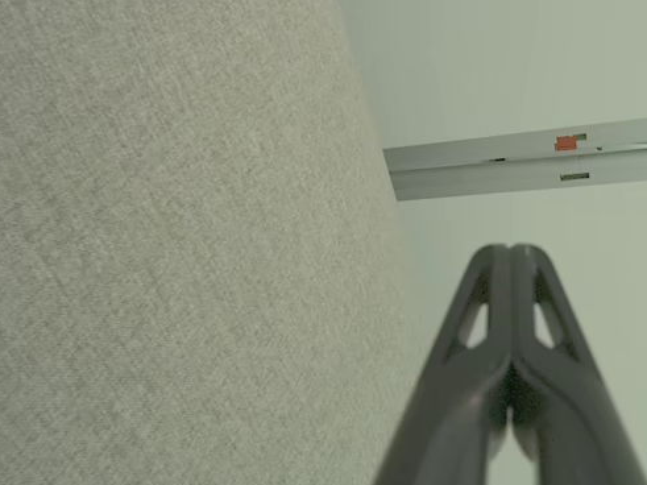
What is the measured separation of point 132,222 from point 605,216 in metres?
0.668

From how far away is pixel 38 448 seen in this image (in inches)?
7.38

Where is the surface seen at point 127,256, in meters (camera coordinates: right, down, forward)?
(-0.058, 0.004, 0.218)

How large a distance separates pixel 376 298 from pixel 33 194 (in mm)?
238

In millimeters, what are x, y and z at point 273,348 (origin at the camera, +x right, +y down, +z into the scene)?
(-19, 44, 285)

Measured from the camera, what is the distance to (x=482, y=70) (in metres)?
0.704

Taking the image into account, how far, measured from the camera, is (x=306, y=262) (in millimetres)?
320

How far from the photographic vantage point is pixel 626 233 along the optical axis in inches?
29.71

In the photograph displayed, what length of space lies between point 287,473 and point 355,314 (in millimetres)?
105

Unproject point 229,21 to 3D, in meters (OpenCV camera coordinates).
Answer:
(-0.037, -0.091, 0.279)

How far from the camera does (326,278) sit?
13.25 inches

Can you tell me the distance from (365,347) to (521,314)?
30.2 cm

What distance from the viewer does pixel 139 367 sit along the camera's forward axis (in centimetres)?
21.9

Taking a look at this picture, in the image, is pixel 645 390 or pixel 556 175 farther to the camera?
pixel 645 390

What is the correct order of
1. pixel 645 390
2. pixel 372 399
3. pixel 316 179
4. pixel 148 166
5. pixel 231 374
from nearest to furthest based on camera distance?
1. pixel 148 166
2. pixel 231 374
3. pixel 316 179
4. pixel 372 399
5. pixel 645 390

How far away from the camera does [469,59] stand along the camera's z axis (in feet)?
2.305

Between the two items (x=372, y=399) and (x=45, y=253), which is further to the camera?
(x=372, y=399)

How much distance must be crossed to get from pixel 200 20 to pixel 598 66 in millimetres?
536

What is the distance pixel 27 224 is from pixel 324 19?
23.8 centimetres

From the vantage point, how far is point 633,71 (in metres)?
0.646

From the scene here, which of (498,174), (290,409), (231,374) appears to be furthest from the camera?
(498,174)

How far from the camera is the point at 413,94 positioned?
74.6 centimetres

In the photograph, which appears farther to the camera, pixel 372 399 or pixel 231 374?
pixel 372 399
